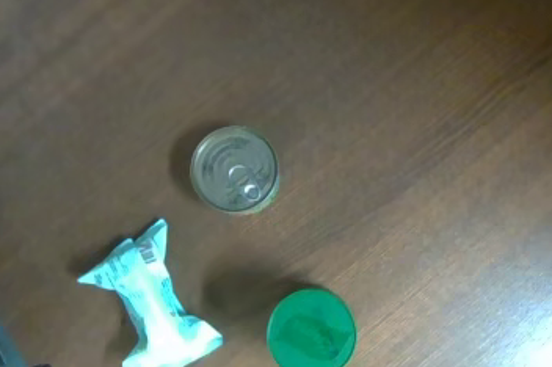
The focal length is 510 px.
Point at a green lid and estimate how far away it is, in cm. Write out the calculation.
Position in the image: (309, 330)
Edges: (272, 354), (350, 315)
Apparent span = sqrt((350 - 272)^2 + (354 - 315)^2) = 87 px
True span: about 6.3 cm
Depth = focal length * true span / apparent span = 510 * 6.3 / 87 = 36.9 cm
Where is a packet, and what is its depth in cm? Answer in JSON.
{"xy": [177, 339], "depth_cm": 41.2}
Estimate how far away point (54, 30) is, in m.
0.49
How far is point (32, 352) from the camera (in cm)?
44.5
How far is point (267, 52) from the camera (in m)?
0.49
